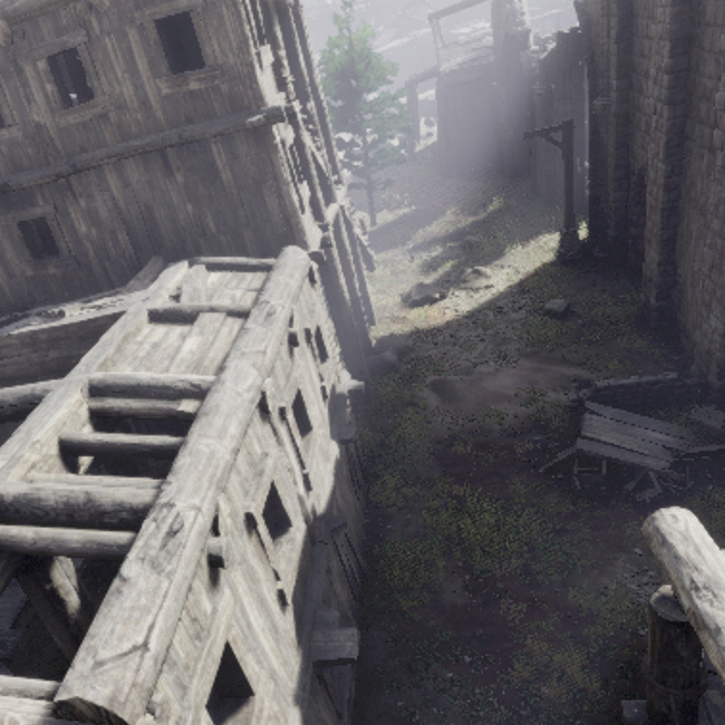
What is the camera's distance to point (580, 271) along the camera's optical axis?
22530mm

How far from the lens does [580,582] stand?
1071cm

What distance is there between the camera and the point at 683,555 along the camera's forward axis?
14.7 ft

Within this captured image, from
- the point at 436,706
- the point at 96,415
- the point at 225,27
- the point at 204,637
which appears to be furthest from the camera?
the point at 225,27

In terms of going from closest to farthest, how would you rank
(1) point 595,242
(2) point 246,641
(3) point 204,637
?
(3) point 204,637, (2) point 246,641, (1) point 595,242

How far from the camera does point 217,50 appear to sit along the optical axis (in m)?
11.6

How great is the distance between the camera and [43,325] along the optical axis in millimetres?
9911

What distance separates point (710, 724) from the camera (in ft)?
19.7

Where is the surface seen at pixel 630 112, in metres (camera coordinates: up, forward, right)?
(7.55, 20.25, 8.07)

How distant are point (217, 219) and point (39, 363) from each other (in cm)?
487

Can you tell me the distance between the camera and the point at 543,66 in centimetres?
2730

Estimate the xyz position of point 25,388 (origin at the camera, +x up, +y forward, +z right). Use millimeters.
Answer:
(-339, 7505, -4316)

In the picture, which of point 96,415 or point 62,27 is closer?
point 96,415

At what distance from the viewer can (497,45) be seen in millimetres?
32874

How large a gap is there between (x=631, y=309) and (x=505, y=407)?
6.47m

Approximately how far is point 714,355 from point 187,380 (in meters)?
11.9

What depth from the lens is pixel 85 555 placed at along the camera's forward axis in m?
5.25

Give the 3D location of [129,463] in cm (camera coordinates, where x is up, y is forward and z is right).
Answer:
(-139, 807, -320)

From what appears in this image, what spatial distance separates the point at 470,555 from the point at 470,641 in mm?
1864

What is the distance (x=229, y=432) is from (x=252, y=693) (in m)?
2.50

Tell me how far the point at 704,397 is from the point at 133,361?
12.9 meters

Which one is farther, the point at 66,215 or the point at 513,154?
the point at 513,154

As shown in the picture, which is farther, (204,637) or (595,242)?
(595,242)
